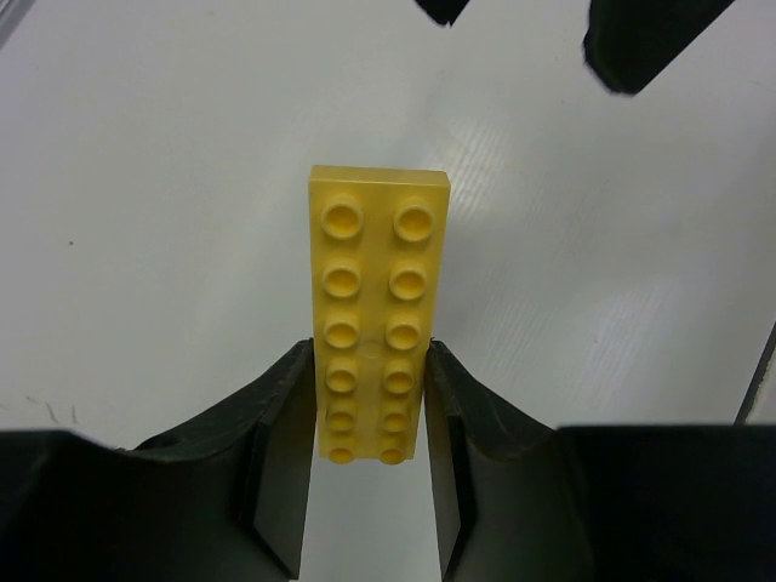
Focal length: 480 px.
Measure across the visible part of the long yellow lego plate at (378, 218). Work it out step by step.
Physical span ≈ 3.0 cm
Edge pixels: (313, 314), (432, 316)
Apparent span = √((432 − 313)² + (316 − 314)²) = 119 px
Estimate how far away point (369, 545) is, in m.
0.358
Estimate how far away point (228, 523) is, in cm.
6.5
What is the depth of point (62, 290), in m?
0.384
